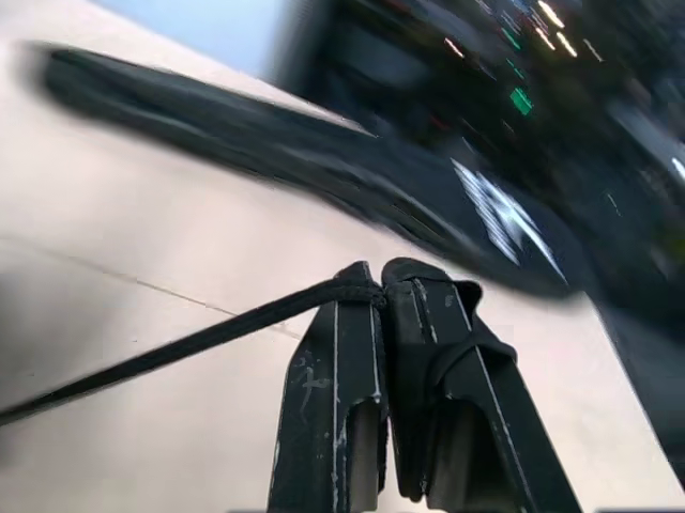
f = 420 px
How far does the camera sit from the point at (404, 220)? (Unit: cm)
44.9 centimetres
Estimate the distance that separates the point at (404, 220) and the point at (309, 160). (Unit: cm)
11.6 centimetres
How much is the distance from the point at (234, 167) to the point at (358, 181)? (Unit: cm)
12.5 centimetres
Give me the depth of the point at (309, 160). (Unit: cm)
42.6 centimetres
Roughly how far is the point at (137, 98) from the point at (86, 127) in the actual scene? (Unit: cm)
5.2 centimetres
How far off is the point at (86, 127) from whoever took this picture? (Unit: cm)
37.9 centimetres
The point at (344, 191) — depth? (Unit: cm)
43.6 centimetres
